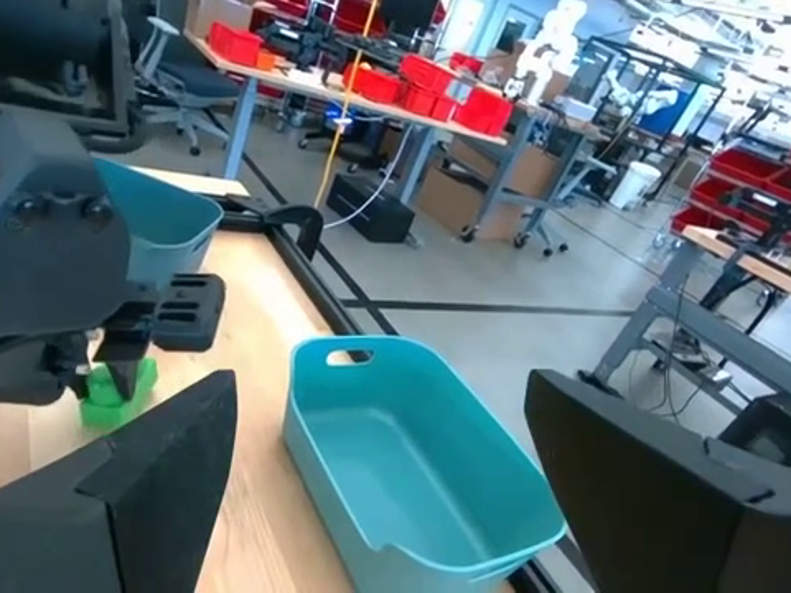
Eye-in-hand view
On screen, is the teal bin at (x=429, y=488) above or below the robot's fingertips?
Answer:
below
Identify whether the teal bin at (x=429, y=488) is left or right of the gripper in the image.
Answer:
right
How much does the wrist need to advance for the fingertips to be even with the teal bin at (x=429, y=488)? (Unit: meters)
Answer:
0.248 m
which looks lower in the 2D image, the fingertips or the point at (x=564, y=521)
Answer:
the point at (x=564, y=521)
